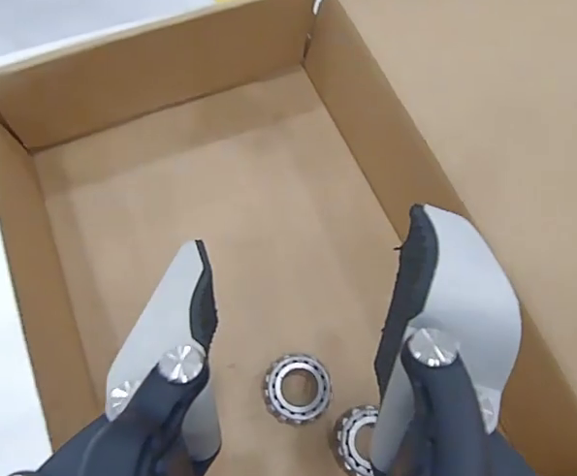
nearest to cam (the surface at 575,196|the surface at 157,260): The surface at 575,196
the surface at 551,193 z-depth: 220 mm
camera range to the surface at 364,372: 257 mm
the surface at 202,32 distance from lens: 280 mm
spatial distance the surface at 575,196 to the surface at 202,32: 226 mm
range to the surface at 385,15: 264 mm
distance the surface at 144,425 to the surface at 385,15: 258 mm
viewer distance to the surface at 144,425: 77 mm
